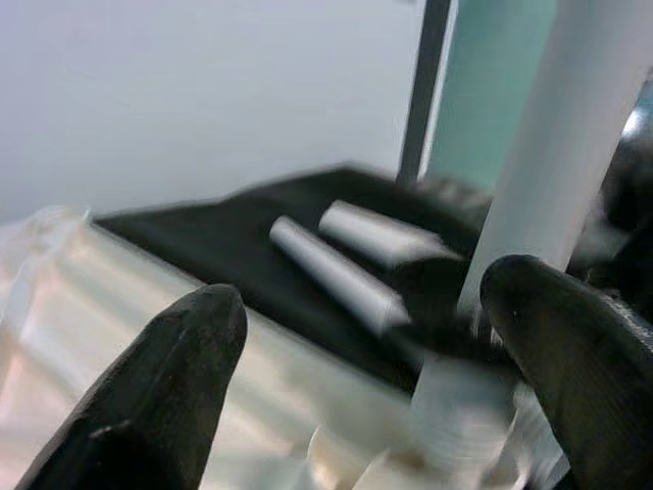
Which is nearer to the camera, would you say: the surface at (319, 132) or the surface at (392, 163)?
the surface at (319, 132)

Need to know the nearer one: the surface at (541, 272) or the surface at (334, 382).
the surface at (541, 272)

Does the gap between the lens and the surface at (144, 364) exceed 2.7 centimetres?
yes

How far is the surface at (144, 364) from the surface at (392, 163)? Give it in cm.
88 centimetres

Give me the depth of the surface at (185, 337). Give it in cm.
7 centimetres

